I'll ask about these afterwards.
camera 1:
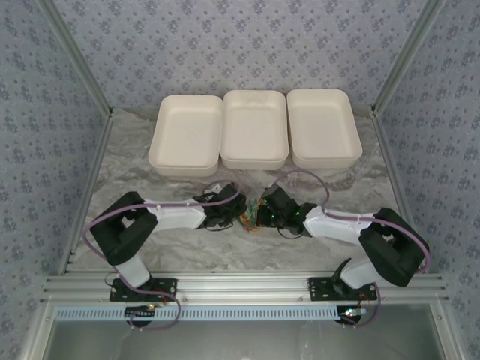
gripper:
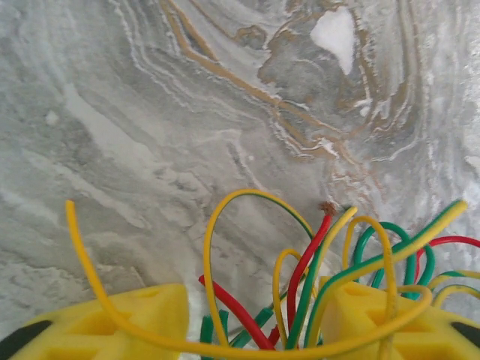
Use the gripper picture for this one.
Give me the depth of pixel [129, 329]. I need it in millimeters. 61 millimeters
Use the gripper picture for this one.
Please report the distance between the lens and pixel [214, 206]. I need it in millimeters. 83 millimeters
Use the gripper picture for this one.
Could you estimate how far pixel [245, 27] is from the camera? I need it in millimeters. 77 millimeters
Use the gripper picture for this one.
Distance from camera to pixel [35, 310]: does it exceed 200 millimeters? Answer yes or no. No
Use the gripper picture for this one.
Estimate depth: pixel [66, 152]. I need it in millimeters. 64 millimeters
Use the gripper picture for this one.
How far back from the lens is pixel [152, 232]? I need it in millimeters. 76 millimeters
